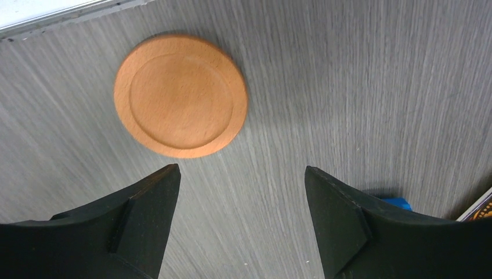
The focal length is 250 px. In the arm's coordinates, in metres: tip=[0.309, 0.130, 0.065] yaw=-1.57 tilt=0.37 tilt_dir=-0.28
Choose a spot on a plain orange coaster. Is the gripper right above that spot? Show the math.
Plain orange coaster: pixel (181, 94)
Where the gripper would land: (235, 135)
Gap right in the image ≈ -0.035 m
Gap up in the image ≈ 0.033 m
Image right, in the arm's axes = (cos(yaw), sin(yaw)) = (cos(-1.57), sin(-1.57)) = (0.001, -1.000)
Image up, in the arm's axes = (-sin(yaw), cos(yaw)) = (1.000, 0.001)
Move = gap right * image right + gap up * image up = -0.035 * (0.001, -1.000) + 0.033 * (1.000, 0.001) = (0.033, 0.035) m
New position = tip + move = (0.309, 0.130) + (0.033, 0.035) = (0.342, 0.165) m
Distance to move = sqrt(0.033^2 + 0.035^2) = 0.048 m
Lined up (within 0.02 m)? 0.048 >= 0.02, so no
